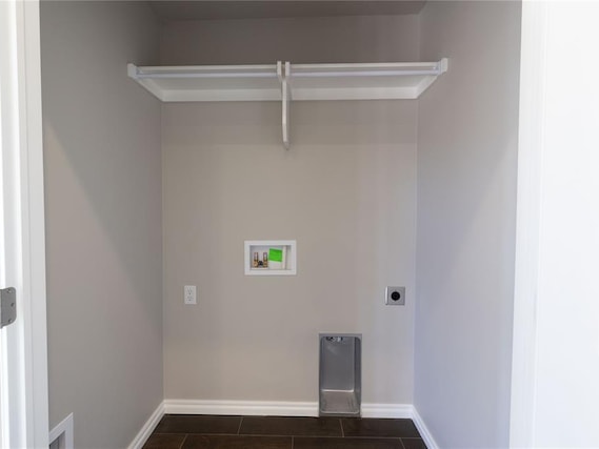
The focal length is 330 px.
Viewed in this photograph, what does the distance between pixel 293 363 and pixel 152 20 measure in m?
2.25

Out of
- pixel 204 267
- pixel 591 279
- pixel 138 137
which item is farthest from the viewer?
pixel 204 267

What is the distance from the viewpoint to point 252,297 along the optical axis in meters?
2.11

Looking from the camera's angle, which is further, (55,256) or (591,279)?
(55,256)

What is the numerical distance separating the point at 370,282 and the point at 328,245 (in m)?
0.34

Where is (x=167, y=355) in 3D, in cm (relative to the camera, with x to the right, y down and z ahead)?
(-85, 85, 213)

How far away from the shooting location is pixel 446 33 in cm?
163

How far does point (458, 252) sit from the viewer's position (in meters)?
1.52

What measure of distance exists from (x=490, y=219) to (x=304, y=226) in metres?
1.07

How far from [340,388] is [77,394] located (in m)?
1.51

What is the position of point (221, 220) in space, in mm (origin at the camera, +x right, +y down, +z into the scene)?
(-491, -26, 2087)

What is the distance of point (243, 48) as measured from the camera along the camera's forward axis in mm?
2058

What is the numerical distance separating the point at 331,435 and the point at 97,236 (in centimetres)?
165

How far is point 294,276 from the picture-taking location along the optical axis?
2.10 metres

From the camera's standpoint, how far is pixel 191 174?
81.6 inches

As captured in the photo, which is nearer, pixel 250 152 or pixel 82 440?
pixel 82 440

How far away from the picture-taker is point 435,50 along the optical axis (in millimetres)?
1779

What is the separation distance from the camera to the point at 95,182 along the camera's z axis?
1.41 m

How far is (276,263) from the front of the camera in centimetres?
211

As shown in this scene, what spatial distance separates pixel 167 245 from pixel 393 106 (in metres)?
1.64

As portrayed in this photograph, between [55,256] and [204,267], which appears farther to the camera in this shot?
[204,267]

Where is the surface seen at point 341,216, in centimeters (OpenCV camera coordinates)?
(26, -5, 207)

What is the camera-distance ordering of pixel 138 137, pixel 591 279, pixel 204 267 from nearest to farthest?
1. pixel 591 279
2. pixel 138 137
3. pixel 204 267
